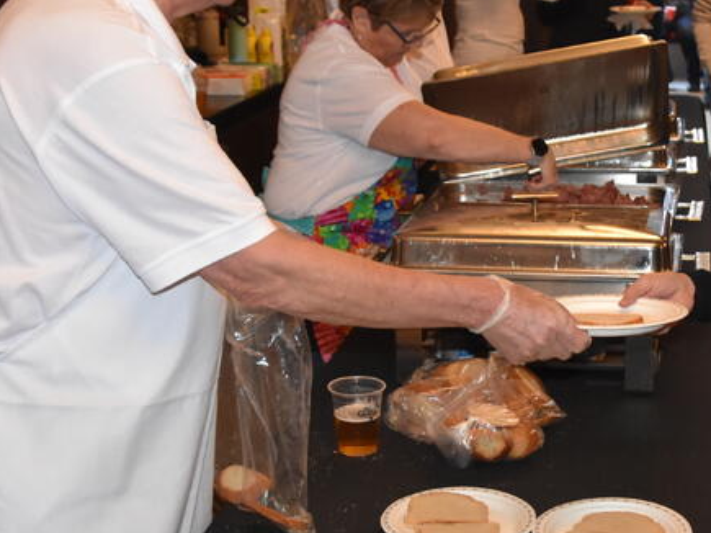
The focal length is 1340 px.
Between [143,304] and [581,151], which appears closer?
[143,304]

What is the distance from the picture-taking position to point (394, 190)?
2.87 metres

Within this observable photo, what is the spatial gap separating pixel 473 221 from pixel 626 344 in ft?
1.36

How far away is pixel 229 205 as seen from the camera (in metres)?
1.40

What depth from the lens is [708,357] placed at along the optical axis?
2151 millimetres

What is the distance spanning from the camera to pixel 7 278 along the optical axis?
4.84 ft

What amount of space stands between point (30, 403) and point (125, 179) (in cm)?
30

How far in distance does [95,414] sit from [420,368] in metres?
0.60

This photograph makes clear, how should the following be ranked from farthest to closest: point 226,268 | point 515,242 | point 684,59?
point 684,59 → point 515,242 → point 226,268

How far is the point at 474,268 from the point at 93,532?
0.82m

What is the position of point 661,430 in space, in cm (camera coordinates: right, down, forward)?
(43, 23, 185)

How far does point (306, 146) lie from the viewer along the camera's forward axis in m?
2.82

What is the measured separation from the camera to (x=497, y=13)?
4.97 m

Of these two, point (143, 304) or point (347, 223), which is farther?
point (347, 223)

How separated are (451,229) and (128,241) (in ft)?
2.87

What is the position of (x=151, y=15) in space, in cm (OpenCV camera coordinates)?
(-23, -28, 153)

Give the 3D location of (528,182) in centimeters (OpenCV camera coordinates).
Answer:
(37, -18, 283)

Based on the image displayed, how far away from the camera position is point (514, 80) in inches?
118

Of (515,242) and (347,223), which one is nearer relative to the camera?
(515,242)

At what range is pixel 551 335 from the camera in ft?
5.39

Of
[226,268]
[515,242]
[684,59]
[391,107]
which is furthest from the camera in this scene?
[684,59]

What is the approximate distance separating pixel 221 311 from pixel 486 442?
1.29 ft

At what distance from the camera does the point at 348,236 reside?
9.22ft
